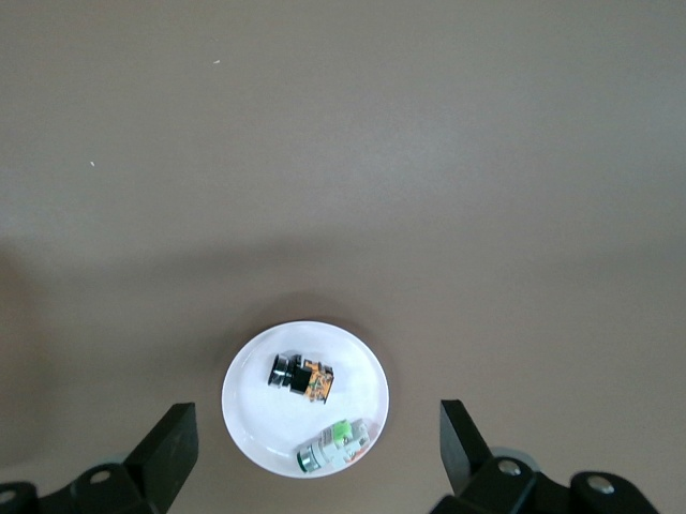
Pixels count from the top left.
**What's the distance to pixel column 263, row 386 from the camera position? (Unit: inches)**
18.4

**please estimate depth for pixel column 661, row 378
(Unit: inches)**
19.4

**From the camera's point of view, is pixel column 233, row 223 more than 10 inches away?**
yes

